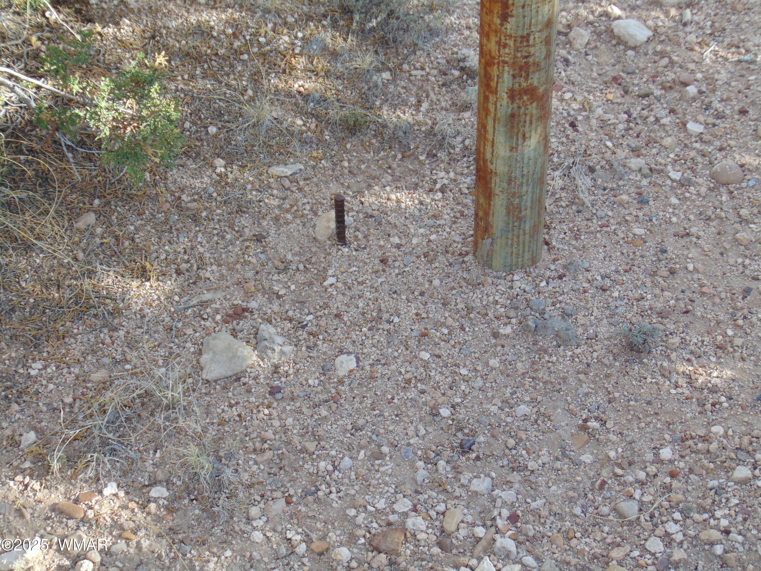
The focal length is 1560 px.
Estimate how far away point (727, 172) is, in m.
2.650
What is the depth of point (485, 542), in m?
2.063
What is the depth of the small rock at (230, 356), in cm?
233.9
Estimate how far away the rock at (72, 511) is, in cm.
212.3
